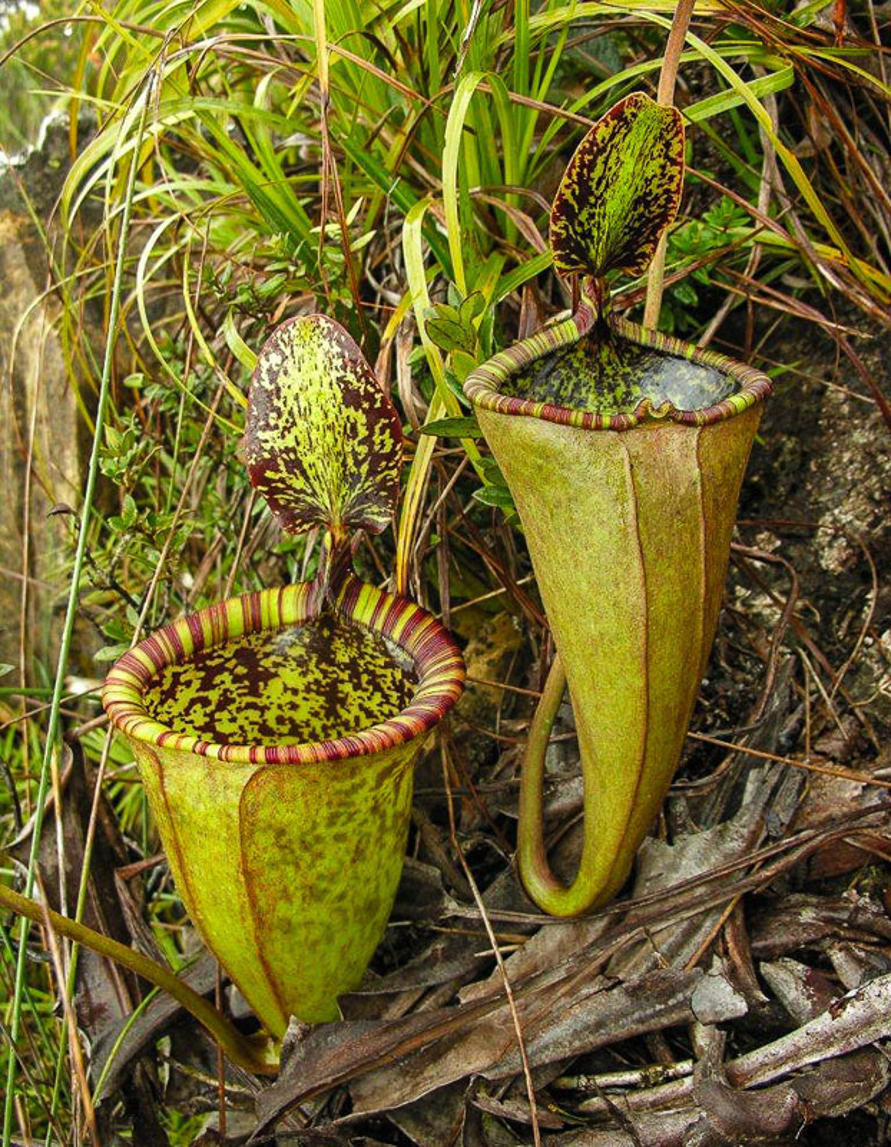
Next: overall length of the pitcher plant at (619, 501).
About 233 mm
I need the length of the red striped peristome at (277, 617).
About 113 mm
quick check: the red striped peristome at (277, 617) or the pitcher plant at (619, 501) closer to cam?
The pitcher plant
